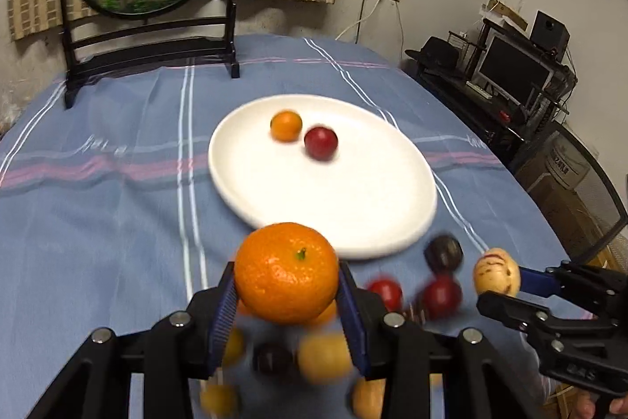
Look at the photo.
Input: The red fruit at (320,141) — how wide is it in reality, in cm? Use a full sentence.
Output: A grasp on the red fruit at (320,141) requires a jaw opening of about 3.9 centimeters.
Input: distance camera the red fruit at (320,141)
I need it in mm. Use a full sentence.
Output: In this image, the depth of the red fruit at (320,141) is roughly 298 millimeters.
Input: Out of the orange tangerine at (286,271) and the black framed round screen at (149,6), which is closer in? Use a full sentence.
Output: Of the orange tangerine at (286,271) and the black framed round screen at (149,6), nearest the camera position is the orange tangerine.
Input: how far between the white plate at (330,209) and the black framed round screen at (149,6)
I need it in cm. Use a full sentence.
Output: The white plate at (330,209) and the black framed round screen at (149,6) sit about 48.7 centimeters from each other.
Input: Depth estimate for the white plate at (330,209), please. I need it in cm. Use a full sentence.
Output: The range from the camera to the white plate at (330,209) is 27.2 centimeters.
